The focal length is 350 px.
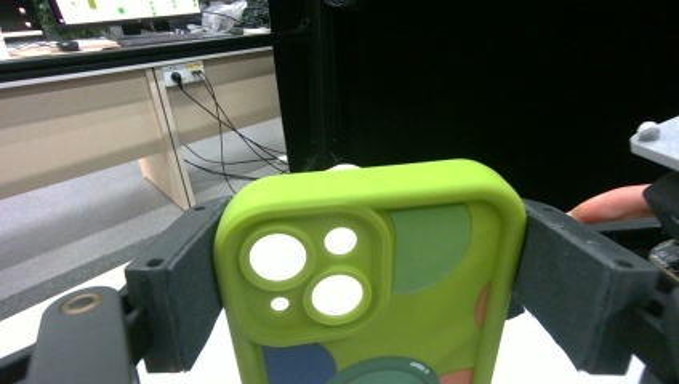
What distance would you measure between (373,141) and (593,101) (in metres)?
0.73

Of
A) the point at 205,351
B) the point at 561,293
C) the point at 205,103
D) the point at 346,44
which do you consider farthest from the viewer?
the point at 205,103

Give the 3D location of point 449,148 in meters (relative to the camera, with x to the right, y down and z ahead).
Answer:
(0.368, -0.149, 1.155)

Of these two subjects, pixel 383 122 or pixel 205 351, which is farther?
pixel 383 122

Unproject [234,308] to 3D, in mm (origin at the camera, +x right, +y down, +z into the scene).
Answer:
(-26, 29, 86)

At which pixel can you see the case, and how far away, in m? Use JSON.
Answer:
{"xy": [361, 264], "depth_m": 0.086}

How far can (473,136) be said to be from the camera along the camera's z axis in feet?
3.53

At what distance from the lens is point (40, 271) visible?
1.36 metres

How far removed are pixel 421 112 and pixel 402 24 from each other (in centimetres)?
28.3

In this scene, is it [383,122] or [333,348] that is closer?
[333,348]

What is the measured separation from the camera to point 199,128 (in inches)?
61.80

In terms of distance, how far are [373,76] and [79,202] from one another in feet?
5.43

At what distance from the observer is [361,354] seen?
0.10 meters

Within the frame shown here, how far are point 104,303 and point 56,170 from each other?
5.147ft

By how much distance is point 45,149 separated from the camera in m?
1.22

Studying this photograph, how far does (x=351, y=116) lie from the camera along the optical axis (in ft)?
4.58

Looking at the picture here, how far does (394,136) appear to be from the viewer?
51.03 inches

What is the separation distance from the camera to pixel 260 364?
9.3 cm
